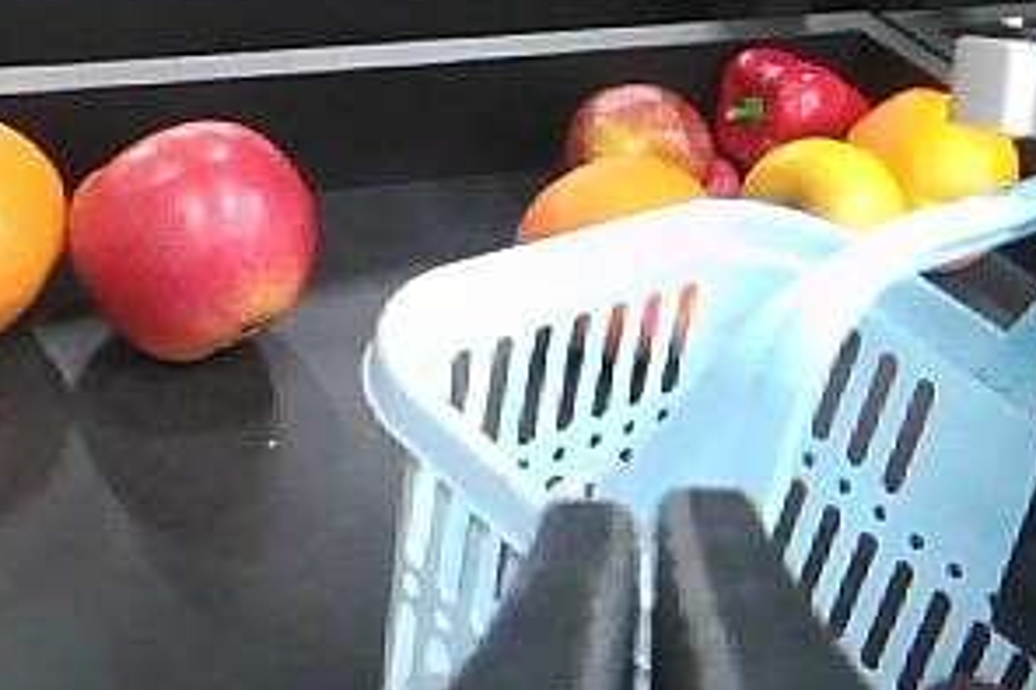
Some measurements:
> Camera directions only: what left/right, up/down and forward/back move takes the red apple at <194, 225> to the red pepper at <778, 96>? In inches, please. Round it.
Right by 10 in, up by 2 in and forward by 11 in
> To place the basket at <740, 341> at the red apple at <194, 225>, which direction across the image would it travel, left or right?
Left
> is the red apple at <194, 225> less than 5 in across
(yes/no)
Yes
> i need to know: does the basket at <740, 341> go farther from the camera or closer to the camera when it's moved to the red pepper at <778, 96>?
Farther
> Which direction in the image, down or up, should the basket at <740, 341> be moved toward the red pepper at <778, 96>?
Up
